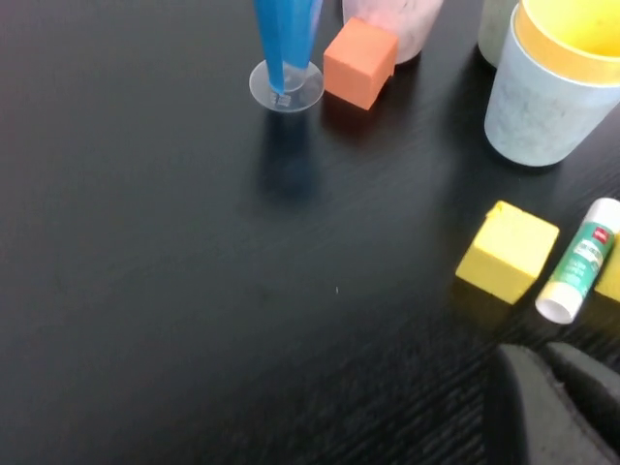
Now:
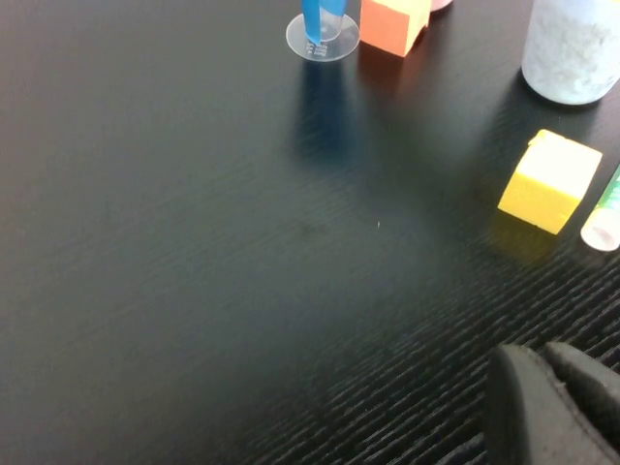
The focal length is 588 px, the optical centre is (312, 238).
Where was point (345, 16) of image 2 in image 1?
[309, 64]
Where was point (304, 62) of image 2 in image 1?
[268, 112]
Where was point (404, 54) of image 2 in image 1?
[368, 107]
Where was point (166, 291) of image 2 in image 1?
[117, 357]
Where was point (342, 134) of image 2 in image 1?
[305, 189]
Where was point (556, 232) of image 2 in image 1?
[512, 302]
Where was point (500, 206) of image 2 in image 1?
[457, 273]
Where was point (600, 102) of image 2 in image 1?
[560, 163]
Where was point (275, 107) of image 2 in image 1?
[238, 158]
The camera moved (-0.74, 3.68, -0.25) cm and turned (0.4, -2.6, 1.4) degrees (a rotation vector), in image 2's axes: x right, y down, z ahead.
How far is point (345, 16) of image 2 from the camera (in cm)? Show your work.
Same point in image 1: (309, 64)
Lens distortion: small
Corrected for the turn = (309, 64) rotated by (-0.4, 2.6, -1.4) degrees = (331, 68)
Parallax in y = 68 - 16 = 52 px
Pixels from centre = 68 - 238 = -170 px
Depth = (focal length * move down - pixels from centre * move ahead) / parallax = (588 * 3.68 - (-170) * (-0.25)) / 52 = (2163.84 - 42.5) / 52 = 2121.34 / 52 = 40.8 cm
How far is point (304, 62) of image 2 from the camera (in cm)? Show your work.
Same point in image 1: (268, 112)
Lens distortion: small
Corrected for the turn = (268, 112) rotated by (-0.4, 2.6, -1.4) degrees = (292, 117)
Parallax in y = 117 - 62 = 55 px
Pixels from centre = 117 - 238 = -121 px
Depth = (focal length * move down - pixels from centre * move ahead) / parallax = (588 * 3.68 - (-121) * (-0.25)) / 55 = (2163.84 - 30.25) / 55 = 2133.59 / 55 = 38.8 cm
